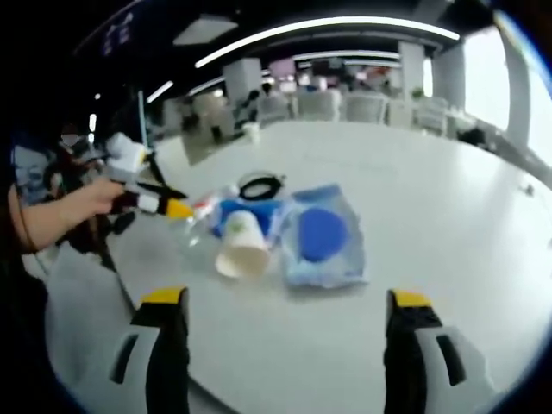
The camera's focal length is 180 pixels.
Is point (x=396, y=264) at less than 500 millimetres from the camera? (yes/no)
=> yes
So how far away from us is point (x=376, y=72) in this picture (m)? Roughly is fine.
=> 3.46 metres
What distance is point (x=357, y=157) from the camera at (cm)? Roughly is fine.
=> 52 centimetres
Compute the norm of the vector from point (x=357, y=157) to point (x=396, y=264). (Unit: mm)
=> 386 millimetres
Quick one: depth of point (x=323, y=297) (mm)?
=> 208 millimetres
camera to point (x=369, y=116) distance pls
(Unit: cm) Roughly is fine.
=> 143 centimetres
